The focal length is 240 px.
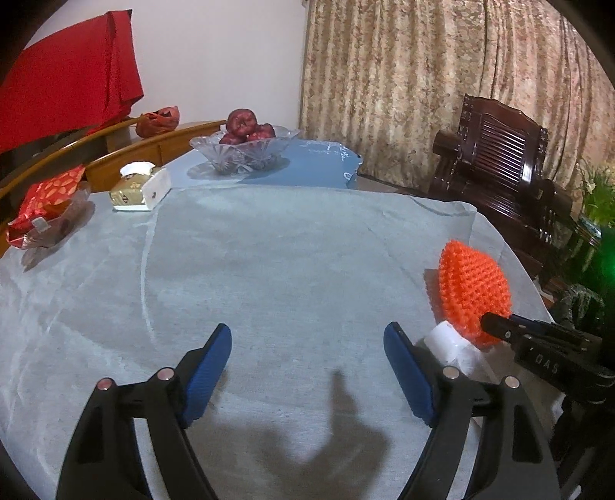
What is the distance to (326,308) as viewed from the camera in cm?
20.6

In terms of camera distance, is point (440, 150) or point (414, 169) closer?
point (440, 150)

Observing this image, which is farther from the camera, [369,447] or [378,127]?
[378,127]

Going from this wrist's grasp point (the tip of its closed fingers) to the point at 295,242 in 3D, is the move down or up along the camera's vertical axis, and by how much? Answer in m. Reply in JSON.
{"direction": "up", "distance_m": 0.058}

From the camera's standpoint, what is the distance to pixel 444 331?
0.519 ft

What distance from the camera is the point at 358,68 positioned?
1518 mm

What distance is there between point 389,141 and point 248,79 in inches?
51.49

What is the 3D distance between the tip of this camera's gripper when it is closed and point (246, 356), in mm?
70

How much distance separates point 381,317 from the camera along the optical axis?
0.20 meters

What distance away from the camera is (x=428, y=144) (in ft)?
5.18

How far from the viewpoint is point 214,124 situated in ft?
3.54

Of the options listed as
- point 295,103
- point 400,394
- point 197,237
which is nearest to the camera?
point 400,394

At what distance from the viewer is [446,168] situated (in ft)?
3.31

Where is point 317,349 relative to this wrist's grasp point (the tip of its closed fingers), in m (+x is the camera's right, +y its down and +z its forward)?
(0.008, 0.033, 0.043)

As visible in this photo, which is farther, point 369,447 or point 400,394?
point 400,394

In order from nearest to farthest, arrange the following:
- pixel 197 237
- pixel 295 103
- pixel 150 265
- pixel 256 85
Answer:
pixel 150 265 < pixel 197 237 < pixel 256 85 < pixel 295 103

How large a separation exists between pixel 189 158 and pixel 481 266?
2.665 ft

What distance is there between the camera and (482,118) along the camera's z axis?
41.76 inches

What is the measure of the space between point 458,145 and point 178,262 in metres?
1.22

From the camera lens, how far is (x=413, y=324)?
193 mm

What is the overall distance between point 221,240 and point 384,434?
26.8cm

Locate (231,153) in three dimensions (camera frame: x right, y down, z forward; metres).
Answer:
(-0.157, -0.224, 0.432)

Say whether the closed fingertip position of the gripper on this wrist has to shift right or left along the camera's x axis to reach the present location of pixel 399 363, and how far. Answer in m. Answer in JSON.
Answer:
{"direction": "right", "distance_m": 0.040}

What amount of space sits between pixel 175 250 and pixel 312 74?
7.789 feet

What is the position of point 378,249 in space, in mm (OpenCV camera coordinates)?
(87, -16, 279)

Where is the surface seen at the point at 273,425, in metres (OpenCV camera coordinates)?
(-0.023, 0.107, 0.126)

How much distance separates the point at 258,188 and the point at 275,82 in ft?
6.46
